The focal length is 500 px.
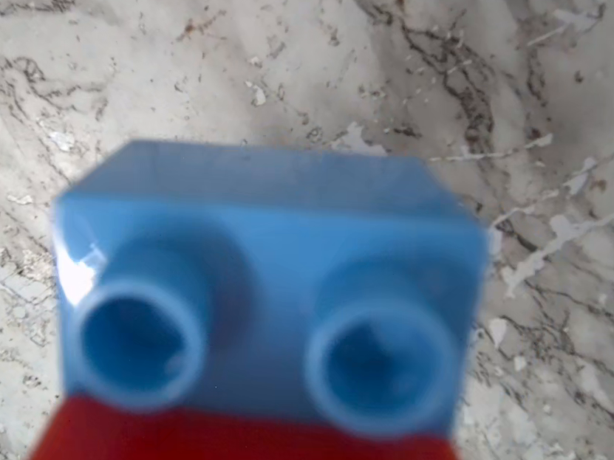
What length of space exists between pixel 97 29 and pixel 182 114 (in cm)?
3.4

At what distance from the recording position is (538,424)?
0.188 meters

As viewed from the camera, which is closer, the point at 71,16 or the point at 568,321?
the point at 71,16

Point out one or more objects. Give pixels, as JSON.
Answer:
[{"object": "light-blue brick", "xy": [270, 294]}]

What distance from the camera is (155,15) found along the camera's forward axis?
0.437ft

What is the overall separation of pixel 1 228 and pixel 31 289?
0.022 m

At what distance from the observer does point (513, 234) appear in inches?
6.42

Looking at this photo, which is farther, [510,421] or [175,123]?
[510,421]

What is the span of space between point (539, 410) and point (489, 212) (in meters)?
0.069

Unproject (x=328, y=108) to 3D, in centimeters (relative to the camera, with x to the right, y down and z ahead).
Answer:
(0.5, -3.4, 14.6)

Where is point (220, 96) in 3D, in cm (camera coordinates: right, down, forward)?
(-2.6, -3.7, 14.3)

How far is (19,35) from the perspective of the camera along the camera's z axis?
132 millimetres

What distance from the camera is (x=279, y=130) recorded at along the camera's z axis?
0.147 m

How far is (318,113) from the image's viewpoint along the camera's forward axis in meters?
0.146

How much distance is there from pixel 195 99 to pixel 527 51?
0.094 m

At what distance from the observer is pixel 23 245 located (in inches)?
6.09

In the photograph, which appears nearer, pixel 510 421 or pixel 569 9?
pixel 569 9

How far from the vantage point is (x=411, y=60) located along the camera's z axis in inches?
5.63
